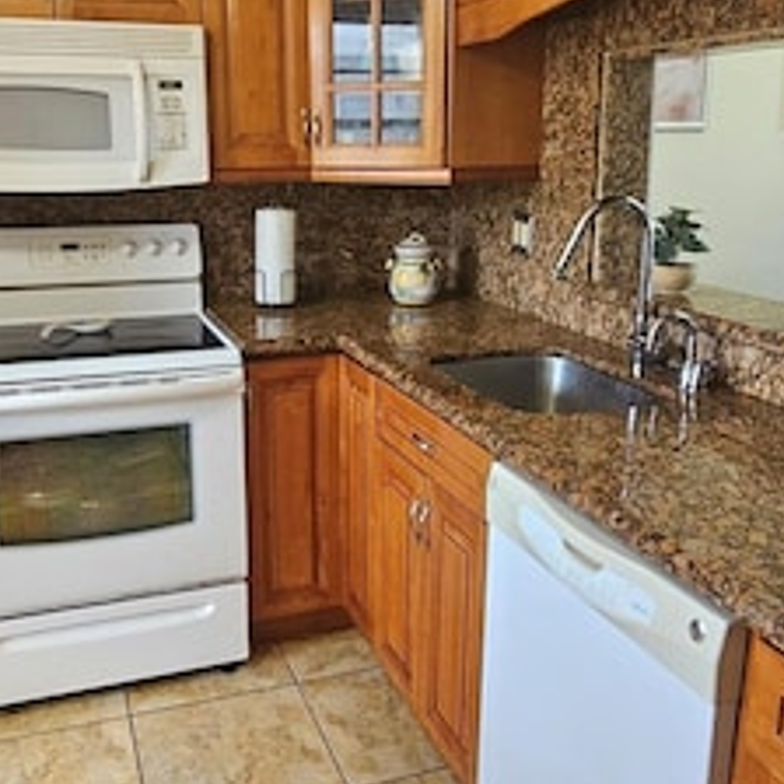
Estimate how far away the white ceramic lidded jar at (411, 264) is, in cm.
277.9
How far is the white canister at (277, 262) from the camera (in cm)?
275.8
